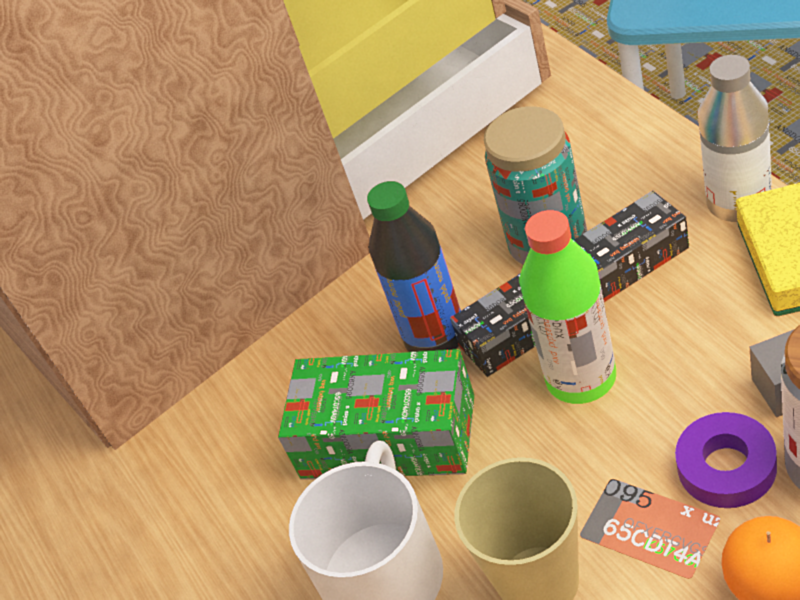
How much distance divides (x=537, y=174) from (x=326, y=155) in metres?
0.181

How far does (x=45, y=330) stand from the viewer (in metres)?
0.984

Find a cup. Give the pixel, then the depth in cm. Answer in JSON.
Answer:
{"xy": [522, 527], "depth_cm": 91.2}

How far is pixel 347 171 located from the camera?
1140 millimetres

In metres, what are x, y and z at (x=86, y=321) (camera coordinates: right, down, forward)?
(-0.244, 0.017, 1.004)

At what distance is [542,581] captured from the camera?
2.769 ft

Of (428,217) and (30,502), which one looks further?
(428,217)

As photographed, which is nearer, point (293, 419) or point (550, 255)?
point (550, 255)

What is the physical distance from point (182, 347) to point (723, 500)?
0.456 m

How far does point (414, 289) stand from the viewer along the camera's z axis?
1009 mm

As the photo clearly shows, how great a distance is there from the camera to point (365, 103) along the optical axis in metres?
1.115

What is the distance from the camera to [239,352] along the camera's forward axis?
112.8cm

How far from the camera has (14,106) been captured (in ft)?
2.877

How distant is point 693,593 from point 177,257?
0.469 metres

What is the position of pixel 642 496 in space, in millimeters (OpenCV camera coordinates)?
(176, 142, 937)

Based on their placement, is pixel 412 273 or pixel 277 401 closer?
pixel 412 273

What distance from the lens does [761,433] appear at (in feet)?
3.038

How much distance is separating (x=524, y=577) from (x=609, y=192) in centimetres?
43.2
